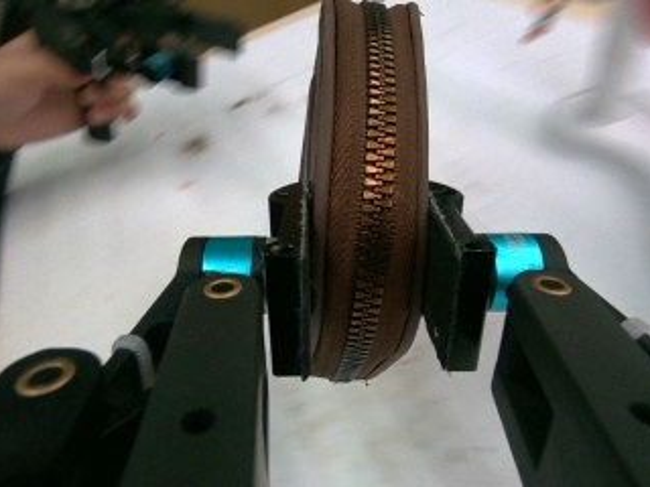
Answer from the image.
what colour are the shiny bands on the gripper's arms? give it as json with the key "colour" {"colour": "light blue"}
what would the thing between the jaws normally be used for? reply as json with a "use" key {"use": "keeping small items together"}
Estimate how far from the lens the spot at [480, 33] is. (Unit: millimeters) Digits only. 408
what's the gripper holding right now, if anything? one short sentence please it's holding a brown zippered pouch between its two jaws.
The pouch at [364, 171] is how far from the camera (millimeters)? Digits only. 90
